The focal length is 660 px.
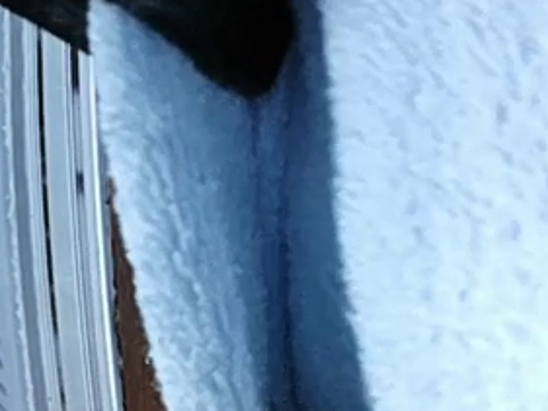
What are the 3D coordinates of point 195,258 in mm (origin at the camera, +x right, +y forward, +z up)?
(-8, 70, -6)

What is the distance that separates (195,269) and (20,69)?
0.16 m

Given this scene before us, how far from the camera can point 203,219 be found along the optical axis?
2.83 inches

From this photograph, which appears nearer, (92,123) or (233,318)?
(233,318)

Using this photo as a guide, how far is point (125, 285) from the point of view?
15.5 cm

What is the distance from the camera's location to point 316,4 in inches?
2.97

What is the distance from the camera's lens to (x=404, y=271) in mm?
75

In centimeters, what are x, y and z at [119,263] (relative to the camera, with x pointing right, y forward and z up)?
(-3.7, 15.7, -1.5)

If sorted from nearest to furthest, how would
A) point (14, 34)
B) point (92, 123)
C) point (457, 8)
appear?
point (457, 8), point (92, 123), point (14, 34)

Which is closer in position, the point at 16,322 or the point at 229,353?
the point at 229,353

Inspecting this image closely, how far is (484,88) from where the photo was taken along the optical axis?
0.219 ft

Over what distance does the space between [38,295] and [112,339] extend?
52 mm

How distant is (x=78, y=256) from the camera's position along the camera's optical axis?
0.582ft

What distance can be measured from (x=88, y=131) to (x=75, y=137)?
0.01 meters

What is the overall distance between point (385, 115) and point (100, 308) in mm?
116

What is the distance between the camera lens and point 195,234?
0.232 feet

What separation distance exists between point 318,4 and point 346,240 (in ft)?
0.09

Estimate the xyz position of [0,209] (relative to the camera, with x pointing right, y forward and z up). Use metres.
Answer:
(-0.098, 0.224, -0.003)

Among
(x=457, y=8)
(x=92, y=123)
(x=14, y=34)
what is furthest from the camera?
(x=14, y=34)

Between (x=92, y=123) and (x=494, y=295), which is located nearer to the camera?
(x=494, y=295)

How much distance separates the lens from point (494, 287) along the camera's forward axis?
2.74 inches

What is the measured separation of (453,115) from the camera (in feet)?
0.23
